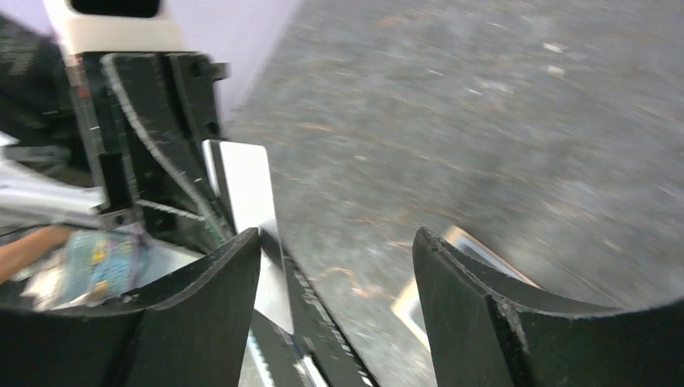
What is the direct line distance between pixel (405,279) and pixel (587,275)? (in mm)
approximately 154 mm
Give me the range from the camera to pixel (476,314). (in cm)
approximately 8.1 cm
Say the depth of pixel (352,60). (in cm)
approximately 50.6 cm
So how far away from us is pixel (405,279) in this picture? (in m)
approximately 0.350 m
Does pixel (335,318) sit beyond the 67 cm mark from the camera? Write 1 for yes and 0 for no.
0
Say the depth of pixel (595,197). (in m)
approximately 0.263 m
